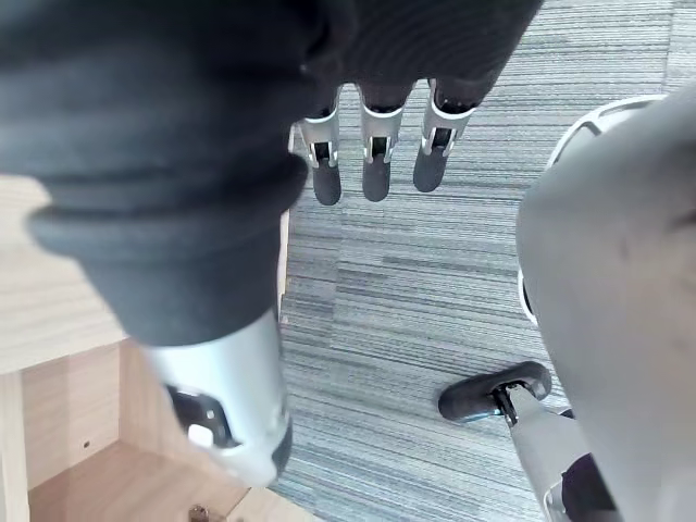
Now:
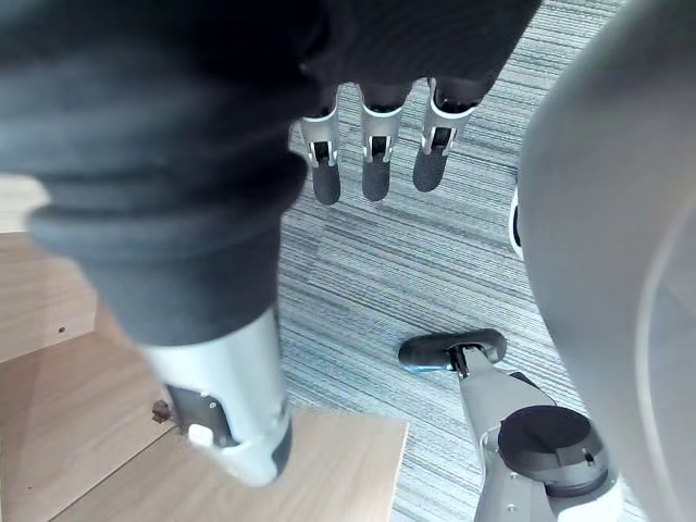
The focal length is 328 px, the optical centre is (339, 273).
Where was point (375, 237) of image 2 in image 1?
[388, 289]
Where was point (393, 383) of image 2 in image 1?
[440, 441]
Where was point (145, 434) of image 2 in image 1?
out of view
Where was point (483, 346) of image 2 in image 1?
[526, 381]
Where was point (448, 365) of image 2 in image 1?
[495, 410]
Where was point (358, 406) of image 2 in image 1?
[407, 474]
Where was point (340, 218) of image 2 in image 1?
[350, 277]
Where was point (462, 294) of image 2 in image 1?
[490, 330]
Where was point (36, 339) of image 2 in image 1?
[61, 459]
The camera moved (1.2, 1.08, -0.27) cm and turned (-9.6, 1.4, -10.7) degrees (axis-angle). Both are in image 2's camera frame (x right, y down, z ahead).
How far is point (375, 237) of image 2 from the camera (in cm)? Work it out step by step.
Match in image 1: (388, 289)
Lens distortion: small
Without the rotation = (388, 289) rotated by (9.6, -1.4, 10.7) degrees = (381, 242)
Disparity in x = 381 − 375 = 6 px, too small to triangulate
Depth ≈ 62.7 cm
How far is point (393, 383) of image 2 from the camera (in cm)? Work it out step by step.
Match in image 1: (440, 441)
Lens distortion: small
Without the rotation = (440, 441) rotated by (9.6, -1.4, 10.7) degrees = (399, 390)
Disparity in y = 390 − 383 = 7 px, too small to triangulate
Depth ≈ 66.7 cm
